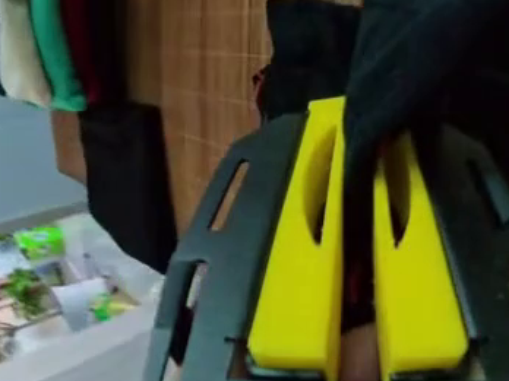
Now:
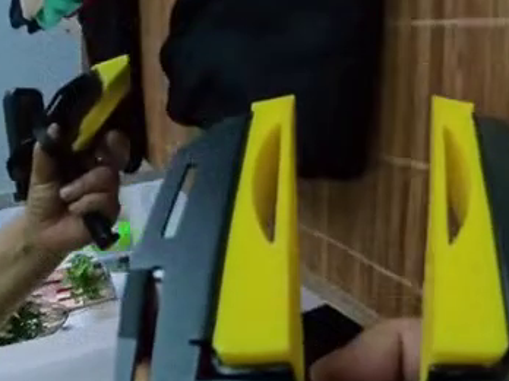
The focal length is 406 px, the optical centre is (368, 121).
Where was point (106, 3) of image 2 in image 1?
[130, 123]
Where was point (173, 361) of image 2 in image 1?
on the gripper
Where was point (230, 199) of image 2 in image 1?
moved
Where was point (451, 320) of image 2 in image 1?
moved
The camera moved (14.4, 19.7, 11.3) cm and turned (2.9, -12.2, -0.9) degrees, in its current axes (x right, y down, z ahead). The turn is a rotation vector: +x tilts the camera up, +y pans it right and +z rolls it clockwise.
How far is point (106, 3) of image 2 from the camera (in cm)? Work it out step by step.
In image 1: (130, 123)
Lens distortion: too large to triangulate
Estimated depth ~ 50.1 cm
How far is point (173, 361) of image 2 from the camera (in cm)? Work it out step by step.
In image 1: it moves with the camera, so can't triangulate
Estimated depth ~ 5.5 cm
